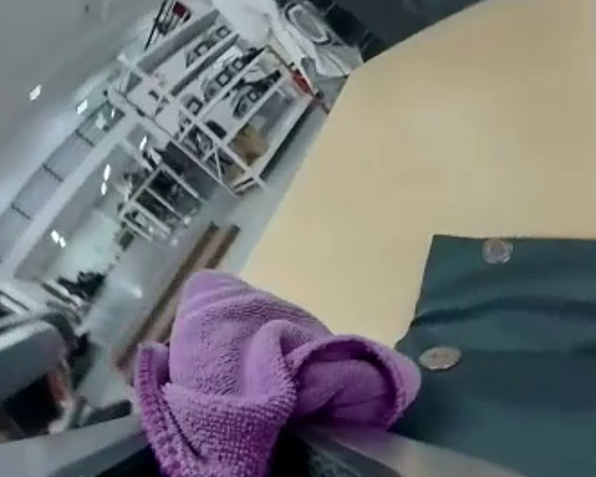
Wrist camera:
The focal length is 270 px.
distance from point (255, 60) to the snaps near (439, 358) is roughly 3883 millimetres
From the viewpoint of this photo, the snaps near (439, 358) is 116 millimetres away.
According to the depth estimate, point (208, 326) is 100 millimetres from the camera.
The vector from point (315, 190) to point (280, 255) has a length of 111 millimetres.
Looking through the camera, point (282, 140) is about 3269 millimetres away.
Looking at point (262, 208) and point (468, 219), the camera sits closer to point (468, 219).
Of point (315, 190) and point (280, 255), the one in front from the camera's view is point (280, 255).
